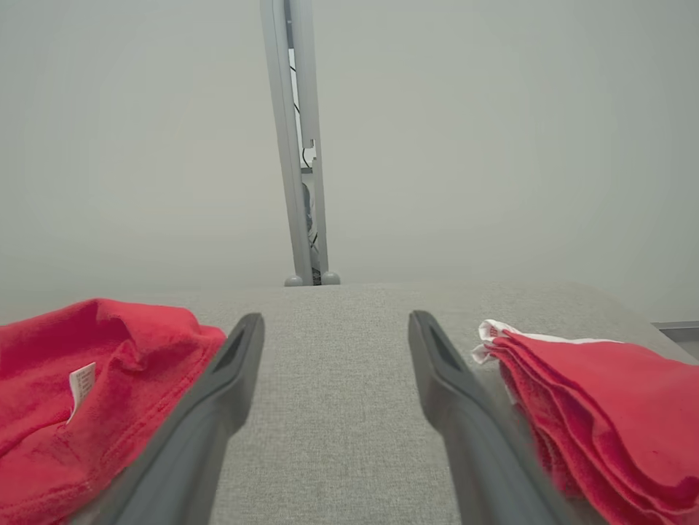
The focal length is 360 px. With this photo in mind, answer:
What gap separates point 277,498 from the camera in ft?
0.631

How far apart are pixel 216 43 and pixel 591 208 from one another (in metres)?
0.709

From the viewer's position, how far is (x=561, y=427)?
7.19 inches

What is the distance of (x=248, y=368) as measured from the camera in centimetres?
8.5

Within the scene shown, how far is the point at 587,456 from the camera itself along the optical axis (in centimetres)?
16.8

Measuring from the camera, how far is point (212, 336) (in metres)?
0.230

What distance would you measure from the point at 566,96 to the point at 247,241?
0.606 metres

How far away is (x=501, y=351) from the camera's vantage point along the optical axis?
22.8cm

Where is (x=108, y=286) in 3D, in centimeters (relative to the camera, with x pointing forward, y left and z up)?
(71.2, 49.7, -4.8)

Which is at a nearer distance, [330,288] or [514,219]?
[330,288]

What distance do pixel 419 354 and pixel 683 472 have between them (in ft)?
0.501

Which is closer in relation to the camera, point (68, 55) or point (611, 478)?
point (611, 478)

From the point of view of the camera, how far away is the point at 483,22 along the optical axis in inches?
22.76

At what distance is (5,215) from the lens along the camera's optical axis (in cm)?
64.7

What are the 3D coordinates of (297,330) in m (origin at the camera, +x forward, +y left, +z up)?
(0.345, 0.051, -0.066)

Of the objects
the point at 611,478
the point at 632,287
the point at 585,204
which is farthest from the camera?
the point at 632,287

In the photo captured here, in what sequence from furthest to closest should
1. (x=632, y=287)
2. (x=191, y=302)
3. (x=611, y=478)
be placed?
1. (x=632, y=287)
2. (x=191, y=302)
3. (x=611, y=478)

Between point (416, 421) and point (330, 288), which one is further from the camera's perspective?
point (330, 288)

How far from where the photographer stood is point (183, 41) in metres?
0.571

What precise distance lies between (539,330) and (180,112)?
62.0 cm

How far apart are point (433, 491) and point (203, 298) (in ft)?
1.073

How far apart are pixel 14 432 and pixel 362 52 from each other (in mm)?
627

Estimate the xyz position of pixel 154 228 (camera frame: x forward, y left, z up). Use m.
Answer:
(0.678, 0.374, 0.065)
